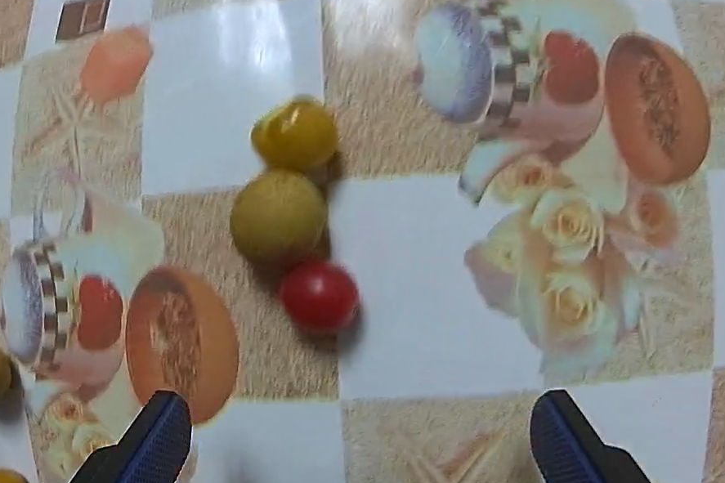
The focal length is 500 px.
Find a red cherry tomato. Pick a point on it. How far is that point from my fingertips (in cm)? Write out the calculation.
Where the fingertips would meet: pixel (363, 403), depth ≈ 12.9 cm
Red cherry tomato: pixel (319, 295), depth ≈ 13.3 cm
Forward = object depth - fingertip depth = 13.3 - 12.9 = 0.4 cm
Right of the fingertips ≈ -1.2 cm
Down from the fingertips ≈ -2.9 cm
Distance = √(forward² + right² + down²) = √(0.4² + (-1.2)² + (-2.9)²) = 3.2 cm
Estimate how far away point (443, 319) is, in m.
0.146
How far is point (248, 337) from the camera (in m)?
0.151
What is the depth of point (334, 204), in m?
0.149
